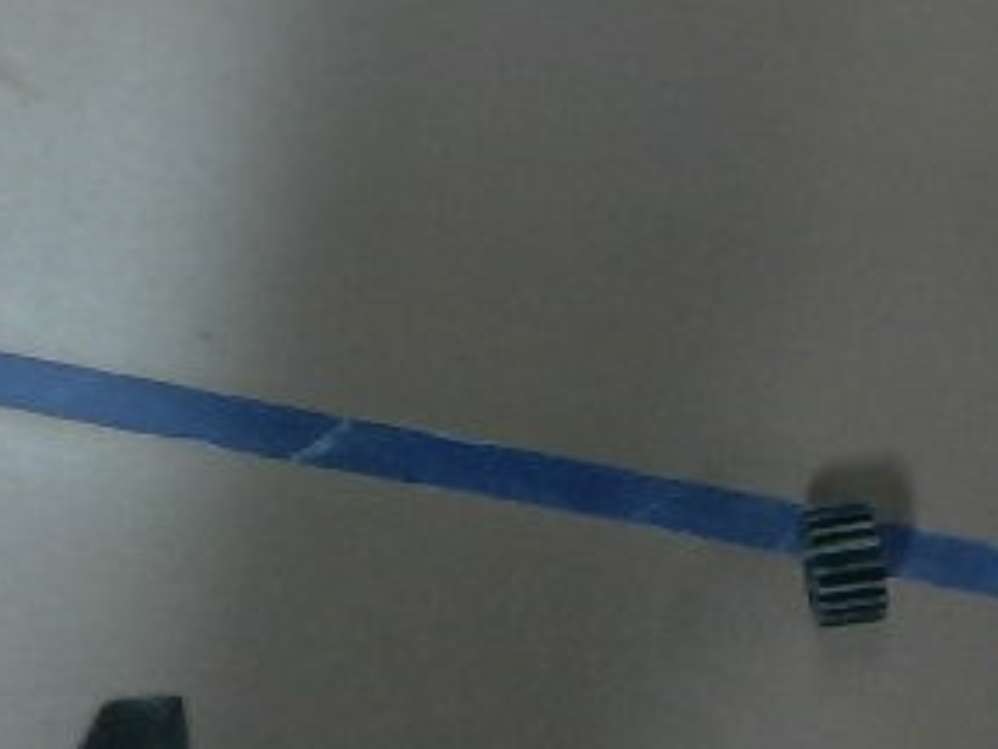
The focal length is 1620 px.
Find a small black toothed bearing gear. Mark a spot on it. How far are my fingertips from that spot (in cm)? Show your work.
Where the fingertips would meet: pixel (674, 725), depth ≈ 16.0 cm
Small black toothed bearing gear: pixel (845, 575), depth ≈ 29.6 cm
Forward = object depth − fingertip depth = 29.6 − 16.0 = 13.6 cm
Right of the fingertips ≈ 4.2 cm
Down from the fingertips ≈ 2.2 cm
Straight-line distance = √(forward² + right² + down²) = √(13.6² + 4.2² + 2.2²) = 14.4 cm
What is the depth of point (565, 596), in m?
0.301
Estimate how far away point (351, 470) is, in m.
0.298
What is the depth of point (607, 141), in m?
0.291
